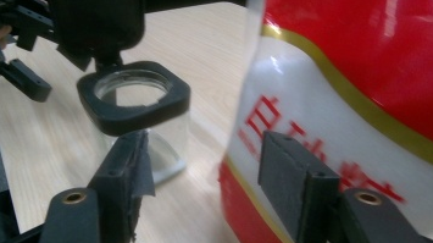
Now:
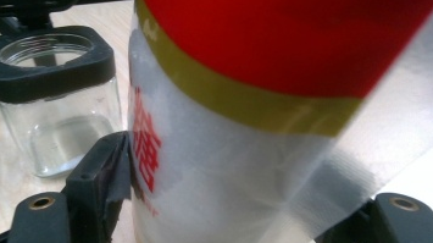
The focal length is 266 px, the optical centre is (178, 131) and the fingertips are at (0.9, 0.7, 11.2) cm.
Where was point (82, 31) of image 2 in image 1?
[152, 66]
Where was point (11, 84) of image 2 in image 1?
[123, 123]
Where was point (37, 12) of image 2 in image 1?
[109, 51]
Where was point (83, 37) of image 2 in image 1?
[155, 72]
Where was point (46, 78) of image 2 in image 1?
[148, 115]
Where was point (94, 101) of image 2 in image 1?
[171, 129]
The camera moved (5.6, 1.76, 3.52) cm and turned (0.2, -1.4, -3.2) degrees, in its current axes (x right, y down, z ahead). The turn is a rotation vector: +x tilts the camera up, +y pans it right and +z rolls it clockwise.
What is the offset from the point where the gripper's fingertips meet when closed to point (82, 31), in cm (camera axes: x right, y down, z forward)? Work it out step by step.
Same point in image 1: (152, 66)
Lens distortion: small
With the camera's turn undone = (152, 66) rotated by (-0.2, 1.4, 3.2) degrees = (162, 66)
Disparity in x = 162 − 82 = 80 px
Pixels from centre = 162 − 178 = -16 px
Depth = (focal length × move right − pixels from centre × move ahead) / disparity = (266 × 5.6 − (-16) × 3.52) / 80 = (1489.6 − (-56.32)) / 80 = 1545.92 / 80 = 19.3 cm
Right of the camera = (x − centre x) × depth / focal length = (82 − 178) × 19.3 / 266 = -7.0 cm
Down from the camera = (y − centre y) × depth / focal length = (31 − 131) × 19.3 / 266 = -7.3 cm
From the fingertips = (right, down, depth) − fingertips = (-7.0, -7.3, 19.3) − (0.9, 0.7, 11.2) = (-7.9, -8.0, 8.1) cm
Is that point where the fingertips would close? no
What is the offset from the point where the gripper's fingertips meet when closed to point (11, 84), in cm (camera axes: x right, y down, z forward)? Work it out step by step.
Same point in image 1: (123, 123)
Lens distortion: small
With the camera's turn undone = (123, 123) rotated by (-0.2, 1.4, 3.2) degrees = (130, 121)
Disparity in x = 130 − 11 = 119 px
Pixels from centre = 130 − 178 = -48 px
Depth = (focal length × move right − pixels from centre × move ahead) / disparity = (266 × 5.6 − (-48) × 3.52) / 119 = (1489.6 − (-168.96)) / 119 = 1658.56 / 119 = 13.9 cm
Right of the camera = (x − centre x) × depth / focal length = (11 − 178) × 13.9 / 266 = -8.7 cm
Down from the camera = (y − centre y) × depth / focal length = (84 − 131) × 13.9 / 266 = -2.5 cm
From the fingertips = (right, down, depth) − fingertips = (-8.7, -2.5, 13.9) − (0.9, 0.7, 11.2) = (-9.6, -3.2, 2.7) cm
Is that point where the fingertips would close? no
